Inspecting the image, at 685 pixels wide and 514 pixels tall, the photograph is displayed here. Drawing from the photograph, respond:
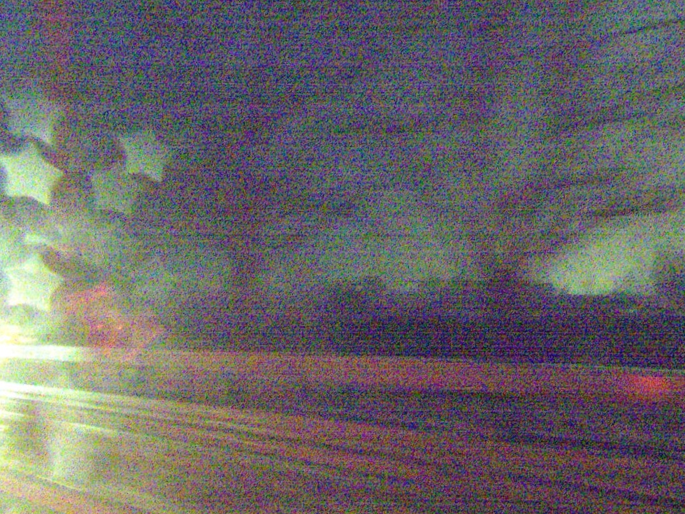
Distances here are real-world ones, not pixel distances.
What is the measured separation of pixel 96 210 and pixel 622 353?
11654 mm

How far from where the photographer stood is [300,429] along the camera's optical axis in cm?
2393

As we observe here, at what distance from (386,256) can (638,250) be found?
5.12 metres

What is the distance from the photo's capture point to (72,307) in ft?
33.3

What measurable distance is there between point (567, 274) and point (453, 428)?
16.7 m

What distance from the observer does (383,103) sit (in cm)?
160

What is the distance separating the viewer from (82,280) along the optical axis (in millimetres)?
10344

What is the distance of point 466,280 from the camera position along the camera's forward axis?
34.5ft

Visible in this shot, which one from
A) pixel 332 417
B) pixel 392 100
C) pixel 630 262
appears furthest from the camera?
pixel 332 417

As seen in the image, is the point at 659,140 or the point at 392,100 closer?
the point at 392,100

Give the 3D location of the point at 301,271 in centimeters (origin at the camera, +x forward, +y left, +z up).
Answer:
(221, 13, -5)

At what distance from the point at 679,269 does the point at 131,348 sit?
1055 centimetres

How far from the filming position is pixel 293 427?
2437 centimetres

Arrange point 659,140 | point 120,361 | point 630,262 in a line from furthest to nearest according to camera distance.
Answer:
point 630,262 > point 659,140 > point 120,361

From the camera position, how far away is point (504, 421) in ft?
32.3

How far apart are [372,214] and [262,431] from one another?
12.3m

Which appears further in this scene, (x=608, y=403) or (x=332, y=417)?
(x=332, y=417)

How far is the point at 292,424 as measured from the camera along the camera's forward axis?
22556 mm

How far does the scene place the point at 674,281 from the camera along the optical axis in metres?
13.1

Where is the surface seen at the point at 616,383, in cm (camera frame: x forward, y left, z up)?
(362, -145, -65)

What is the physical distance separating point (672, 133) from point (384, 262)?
23.3 feet

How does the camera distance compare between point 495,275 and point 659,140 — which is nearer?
point 659,140

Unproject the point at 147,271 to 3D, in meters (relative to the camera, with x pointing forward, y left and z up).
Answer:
(22.67, 6.32, -0.48)
